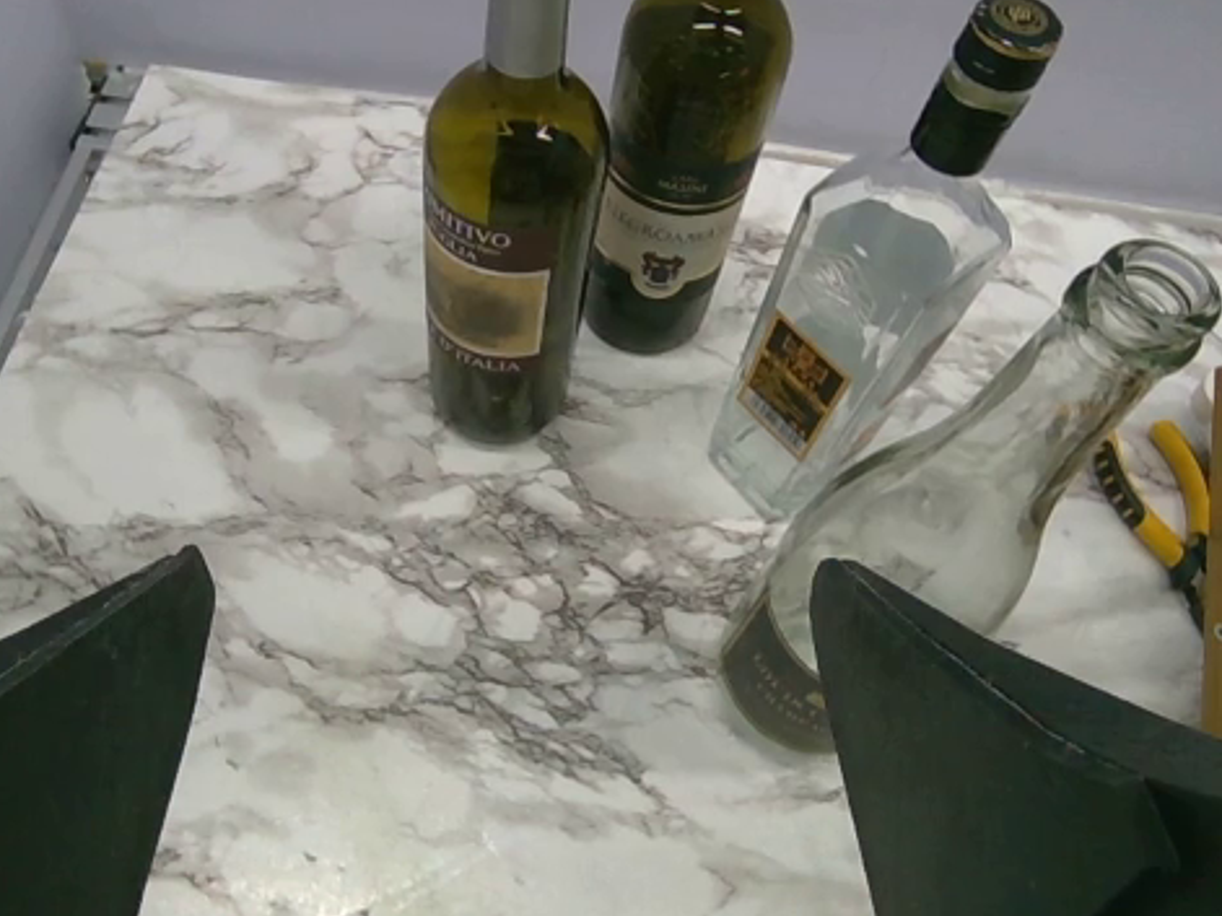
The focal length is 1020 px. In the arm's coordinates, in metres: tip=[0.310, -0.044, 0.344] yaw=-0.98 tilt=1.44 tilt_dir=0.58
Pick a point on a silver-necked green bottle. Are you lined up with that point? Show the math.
Silver-necked green bottle: pixel (509, 260)
Where the gripper would land if it went straight down: (456, 914)
Error right in the picture ≈ 0.006 m
Error up in the picture ≈ 0.220 m
Picture right, in the arm's axes = (cos(yaw), sin(yaw)) = (cos(-0.98), sin(-0.98)) = (0.557, -0.830)
Picture up, in the arm's axes = (-sin(yaw), cos(yaw)) = (0.830, 0.557)
Move = error right × picture right + error up × picture up = 0.006 × (0.557, -0.830) + 0.220 × (0.830, 0.557) = (0.186, 0.118) m
Target = tip + move = (0.310, -0.044) + (0.186, 0.118) = (0.496, 0.074) m
Distance to move = √(0.186² + 0.118²) = 0.220 m
Lined up (within 0.02 m)? 0.220 ≥ 0.02, so no
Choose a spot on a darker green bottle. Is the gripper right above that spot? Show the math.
Darker green bottle: pixel (683, 131)
Where the gripper would land if it went straight down: (456, 914)
Error right in the picture ≈ 0.078 m
Error up in the picture ≈ 0.289 m
Picture right, in the arm's axes = (cos(yaw), sin(yaw)) = (cos(-0.98), sin(-0.98)) = (0.557, -0.830)
Picture up, in the arm's axes = (-sin(yaw), cos(yaw)) = (0.830, 0.557)
Move = error right × picture right + error up × picture up = 0.078 × (0.557, -0.830) + 0.289 × (0.830, 0.557) = (0.283, 0.096) m
Target = tip + move = (0.310, -0.044) + (0.283, 0.096) = (0.593, 0.052) m
Distance to move = √(0.283² + 0.096²) = 0.299 m
Lined up (within 0.02 m)? 0.299 ≥ 0.02, so no
